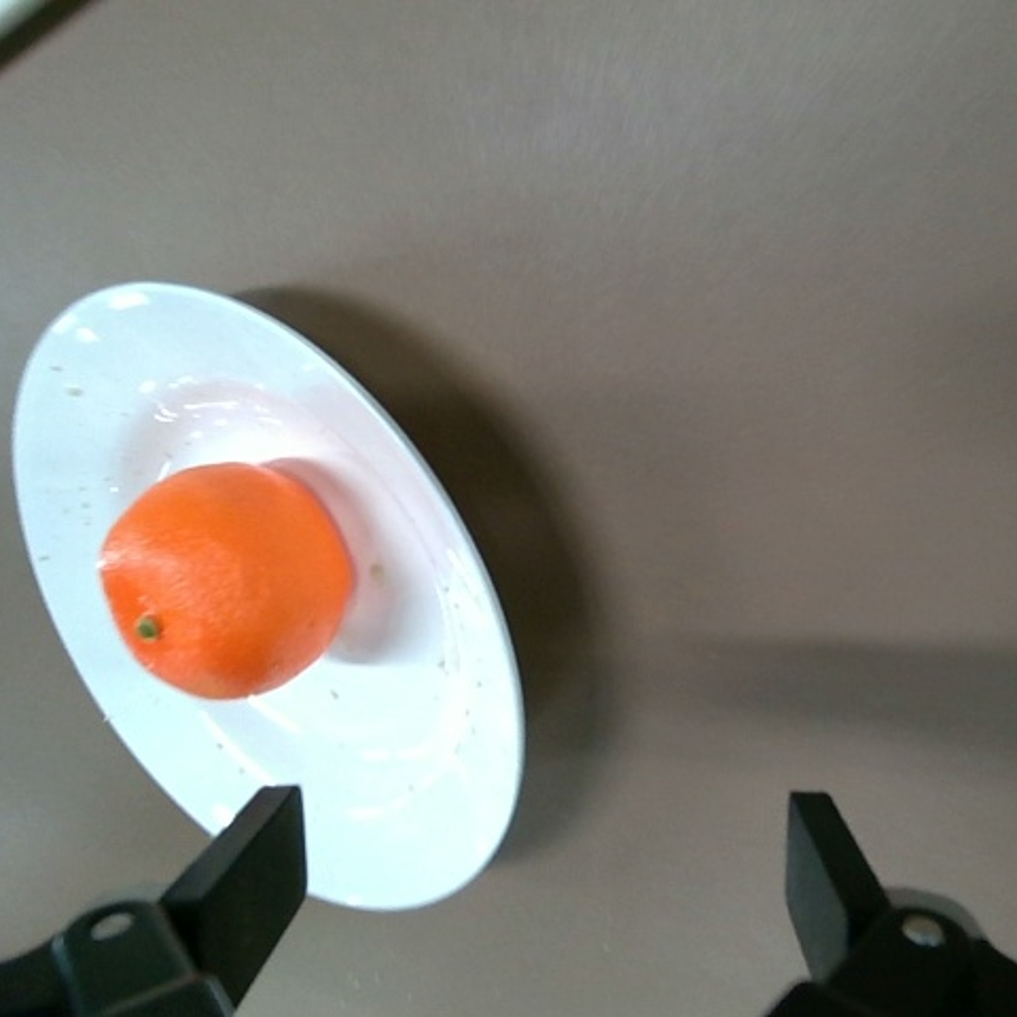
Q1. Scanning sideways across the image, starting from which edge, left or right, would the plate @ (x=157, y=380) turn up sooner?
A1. Left

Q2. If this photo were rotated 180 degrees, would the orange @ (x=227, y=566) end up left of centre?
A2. No

